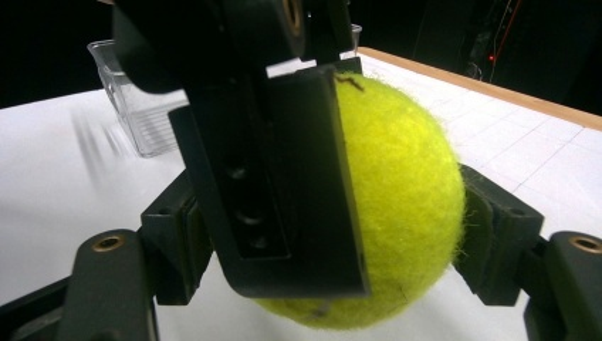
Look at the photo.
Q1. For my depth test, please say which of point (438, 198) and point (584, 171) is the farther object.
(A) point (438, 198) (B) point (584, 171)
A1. (B) point (584, 171)

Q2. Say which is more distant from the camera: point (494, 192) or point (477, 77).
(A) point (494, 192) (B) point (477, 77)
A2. (B) point (477, 77)

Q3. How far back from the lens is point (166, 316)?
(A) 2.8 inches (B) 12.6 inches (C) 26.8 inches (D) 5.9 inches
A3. (D) 5.9 inches

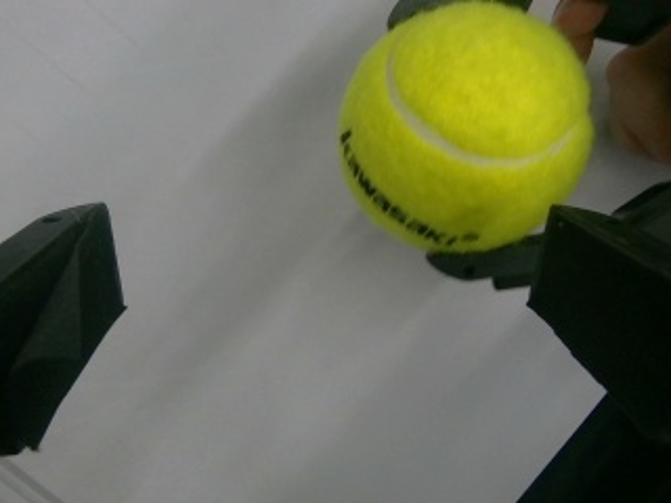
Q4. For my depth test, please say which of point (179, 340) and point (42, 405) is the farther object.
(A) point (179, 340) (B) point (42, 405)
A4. (A) point (179, 340)

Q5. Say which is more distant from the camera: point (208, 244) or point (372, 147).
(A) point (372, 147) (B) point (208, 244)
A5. (B) point (208, 244)

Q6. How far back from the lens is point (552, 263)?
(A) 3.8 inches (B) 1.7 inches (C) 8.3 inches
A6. (A) 3.8 inches

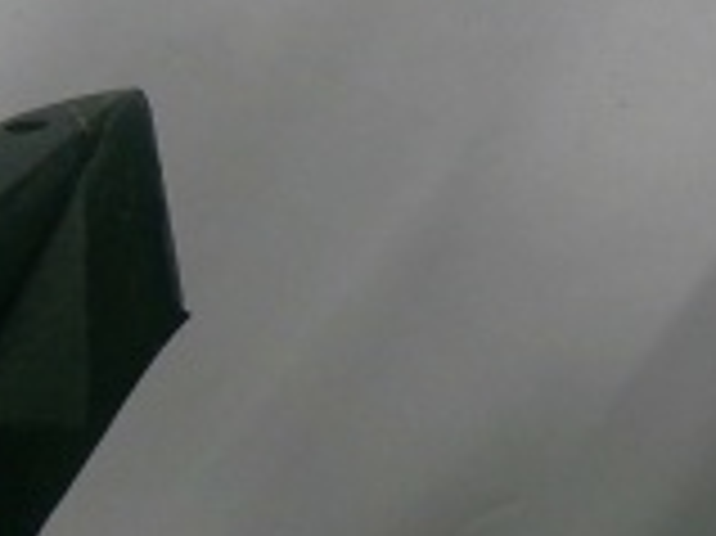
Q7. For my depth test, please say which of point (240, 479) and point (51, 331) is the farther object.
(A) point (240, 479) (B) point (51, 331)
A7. (A) point (240, 479)

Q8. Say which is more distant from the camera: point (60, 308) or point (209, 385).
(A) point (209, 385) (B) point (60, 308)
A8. (A) point (209, 385)

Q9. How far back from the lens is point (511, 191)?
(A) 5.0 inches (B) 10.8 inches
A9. (A) 5.0 inches

